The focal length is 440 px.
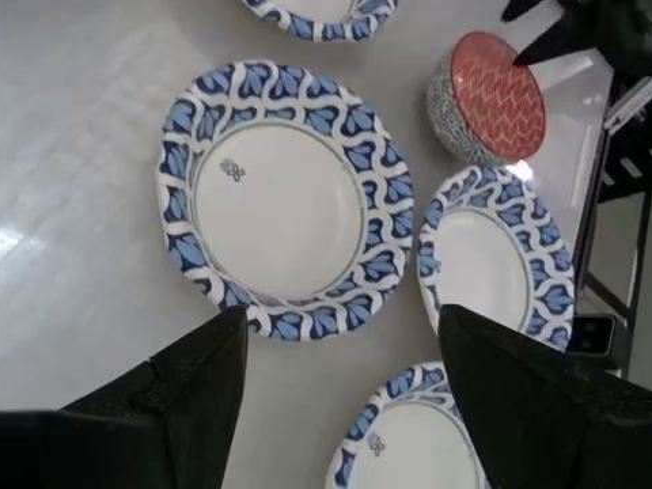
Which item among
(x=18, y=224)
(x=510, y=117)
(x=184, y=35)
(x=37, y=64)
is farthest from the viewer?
(x=510, y=117)

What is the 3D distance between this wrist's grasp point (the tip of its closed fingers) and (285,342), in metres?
0.204

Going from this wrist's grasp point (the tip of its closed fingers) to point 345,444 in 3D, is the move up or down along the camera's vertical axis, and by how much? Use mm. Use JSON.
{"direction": "down", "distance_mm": 106}

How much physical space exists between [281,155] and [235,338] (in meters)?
0.254

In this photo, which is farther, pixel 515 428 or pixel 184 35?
pixel 184 35

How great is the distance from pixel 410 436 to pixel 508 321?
0.152 metres

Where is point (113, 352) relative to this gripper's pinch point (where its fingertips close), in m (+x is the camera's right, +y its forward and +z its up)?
(-0.128, 0.139, -0.042)

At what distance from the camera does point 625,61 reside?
31.2 centimetres

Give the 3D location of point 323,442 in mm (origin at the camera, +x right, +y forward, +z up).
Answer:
(-2, 304, -138)

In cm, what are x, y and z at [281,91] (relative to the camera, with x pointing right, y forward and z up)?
(-3.1, 30.5, 10.6)

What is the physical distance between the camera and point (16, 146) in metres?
0.243

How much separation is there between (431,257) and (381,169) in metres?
0.076

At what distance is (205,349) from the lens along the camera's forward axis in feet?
0.256

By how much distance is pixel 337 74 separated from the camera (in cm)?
37.9

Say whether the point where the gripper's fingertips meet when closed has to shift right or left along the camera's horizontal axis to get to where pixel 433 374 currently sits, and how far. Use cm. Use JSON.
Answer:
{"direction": "right", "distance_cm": 7.1}

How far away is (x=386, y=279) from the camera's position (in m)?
0.310

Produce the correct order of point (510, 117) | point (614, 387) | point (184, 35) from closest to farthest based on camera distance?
point (614, 387) < point (184, 35) < point (510, 117)

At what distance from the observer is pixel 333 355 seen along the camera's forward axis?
0.322 m

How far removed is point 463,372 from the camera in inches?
3.69

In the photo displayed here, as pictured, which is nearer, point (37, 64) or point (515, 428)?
point (515, 428)

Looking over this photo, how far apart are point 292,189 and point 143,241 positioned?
114 mm

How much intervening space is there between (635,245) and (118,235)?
2496mm

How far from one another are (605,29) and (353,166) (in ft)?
0.649

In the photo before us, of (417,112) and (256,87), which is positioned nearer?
(256,87)

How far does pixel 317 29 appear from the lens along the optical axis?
32.0cm

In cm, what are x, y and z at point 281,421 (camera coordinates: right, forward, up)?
(-3.0, 29.2, -11.9)

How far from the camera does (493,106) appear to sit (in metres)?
0.388
